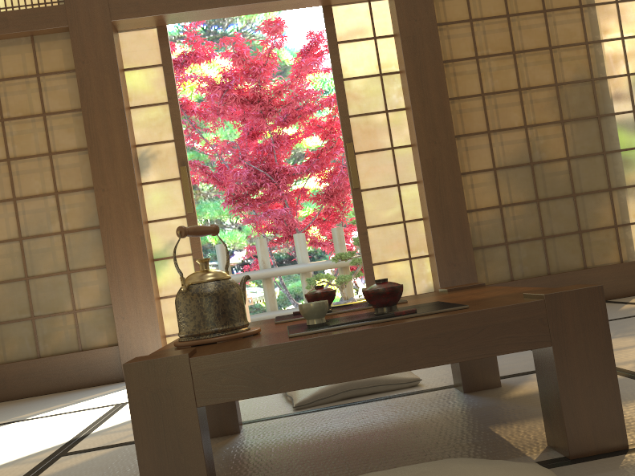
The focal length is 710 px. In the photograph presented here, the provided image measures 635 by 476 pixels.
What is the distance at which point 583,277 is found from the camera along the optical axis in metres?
4.64

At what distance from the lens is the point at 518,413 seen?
6.30ft

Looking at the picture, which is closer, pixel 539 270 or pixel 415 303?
pixel 415 303

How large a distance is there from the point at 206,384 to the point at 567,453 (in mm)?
763

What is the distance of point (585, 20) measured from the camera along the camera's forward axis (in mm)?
4789

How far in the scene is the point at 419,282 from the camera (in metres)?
4.74

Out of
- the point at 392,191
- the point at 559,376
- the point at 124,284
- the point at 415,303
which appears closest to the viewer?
the point at 559,376

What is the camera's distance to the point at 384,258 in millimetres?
4735

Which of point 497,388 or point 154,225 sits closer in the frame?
point 497,388

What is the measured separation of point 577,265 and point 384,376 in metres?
2.60

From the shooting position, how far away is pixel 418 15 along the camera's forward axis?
4.64m

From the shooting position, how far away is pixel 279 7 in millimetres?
4714

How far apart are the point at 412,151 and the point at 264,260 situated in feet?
9.41

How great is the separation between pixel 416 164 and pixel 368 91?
597 mm

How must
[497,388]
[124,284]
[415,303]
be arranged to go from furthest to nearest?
[124,284] → [497,388] → [415,303]

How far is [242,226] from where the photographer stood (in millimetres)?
10822

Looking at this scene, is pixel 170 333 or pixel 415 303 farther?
pixel 170 333

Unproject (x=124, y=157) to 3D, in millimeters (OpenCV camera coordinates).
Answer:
(-1192, -495, 4486)

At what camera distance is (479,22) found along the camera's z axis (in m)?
4.75

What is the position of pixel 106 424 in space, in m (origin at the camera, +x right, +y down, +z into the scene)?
(-0.85, 0.75, 2.88)

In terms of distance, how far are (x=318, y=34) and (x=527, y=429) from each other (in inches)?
295

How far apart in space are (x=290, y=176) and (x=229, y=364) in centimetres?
634

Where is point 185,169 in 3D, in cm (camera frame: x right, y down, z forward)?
(-85, -44, 465)
